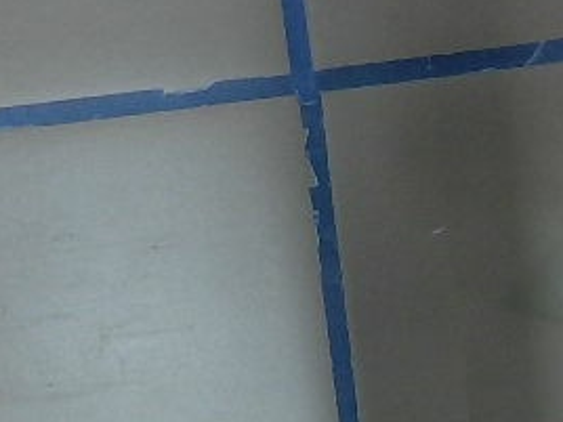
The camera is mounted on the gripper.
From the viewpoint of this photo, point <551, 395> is 45.7 centimeters away.
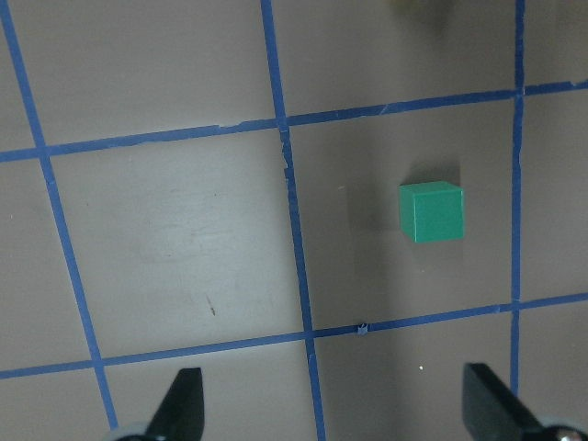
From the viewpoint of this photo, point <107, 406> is 49.4 centimeters away.
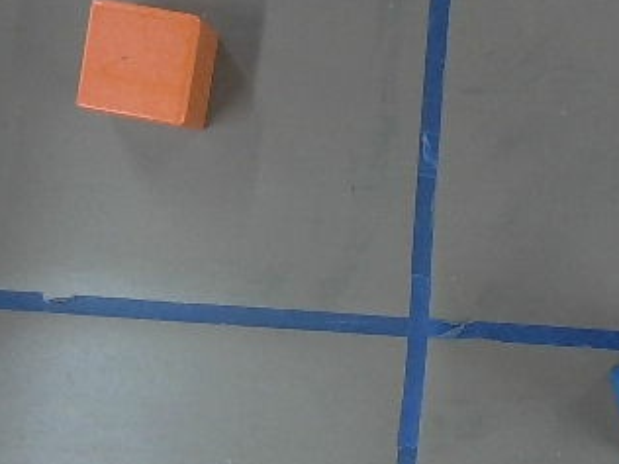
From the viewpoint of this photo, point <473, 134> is 44.6 centimeters away.
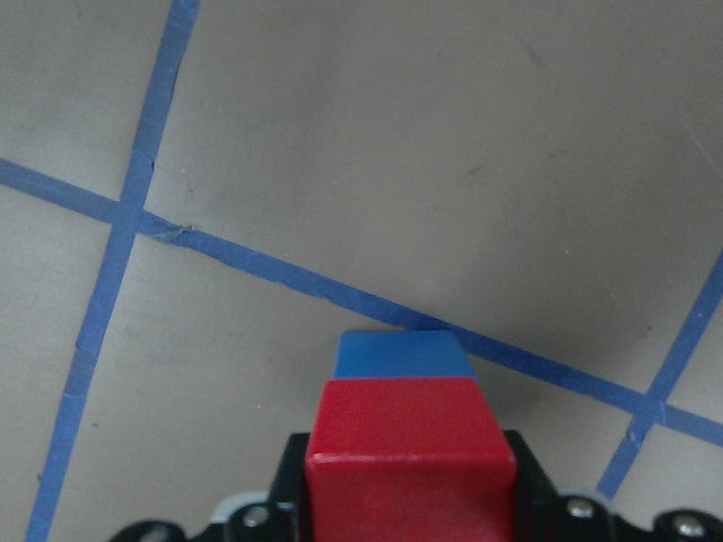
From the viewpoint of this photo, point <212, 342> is 22.2 centimeters away.
